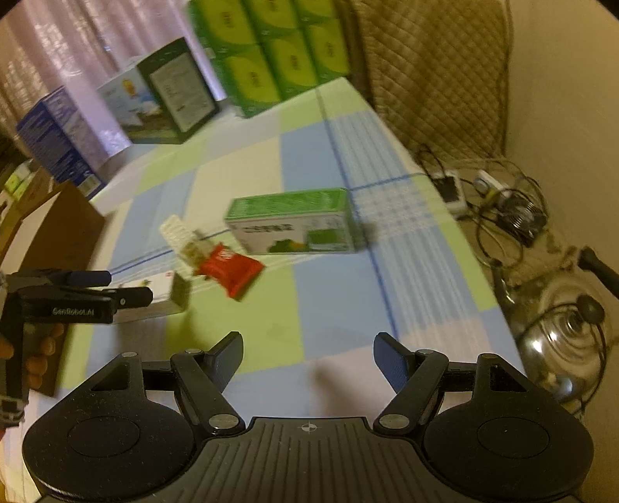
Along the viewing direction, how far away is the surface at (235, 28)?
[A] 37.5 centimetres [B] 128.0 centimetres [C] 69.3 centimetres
A

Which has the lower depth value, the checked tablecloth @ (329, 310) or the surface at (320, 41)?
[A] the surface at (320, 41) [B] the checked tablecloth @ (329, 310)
B

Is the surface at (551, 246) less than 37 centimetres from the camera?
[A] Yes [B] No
B

